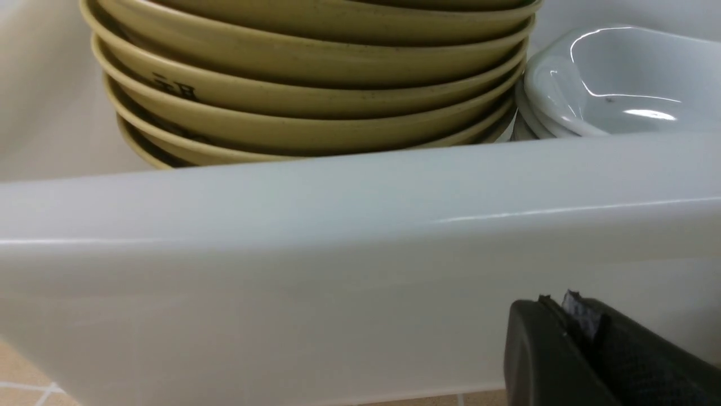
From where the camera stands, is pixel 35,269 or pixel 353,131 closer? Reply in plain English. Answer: Of pixel 35,269 and pixel 353,131, the one in front from the camera's view is pixel 35,269.
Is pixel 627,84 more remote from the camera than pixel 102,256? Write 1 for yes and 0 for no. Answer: 1
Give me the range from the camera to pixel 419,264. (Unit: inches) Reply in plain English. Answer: Looking through the camera, pixel 419,264 is about 5.6 in away.
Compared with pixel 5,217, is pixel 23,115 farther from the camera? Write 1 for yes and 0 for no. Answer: 1
